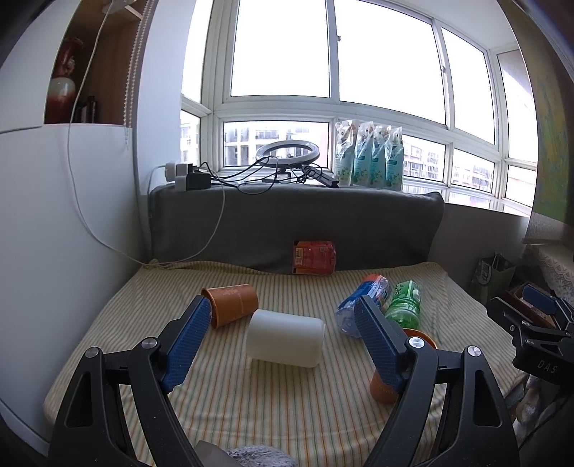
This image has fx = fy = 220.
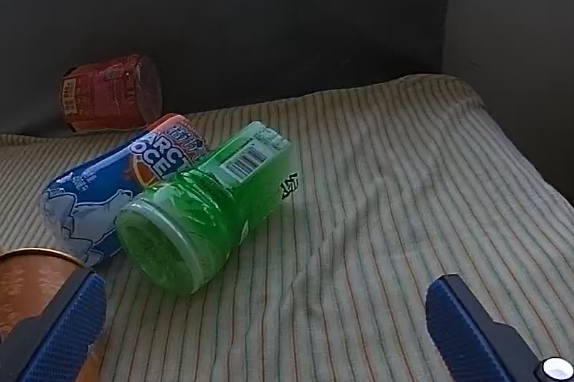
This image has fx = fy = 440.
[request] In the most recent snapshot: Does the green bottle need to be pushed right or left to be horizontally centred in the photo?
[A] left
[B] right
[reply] B
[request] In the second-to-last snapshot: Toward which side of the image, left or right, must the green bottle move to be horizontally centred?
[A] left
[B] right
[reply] A
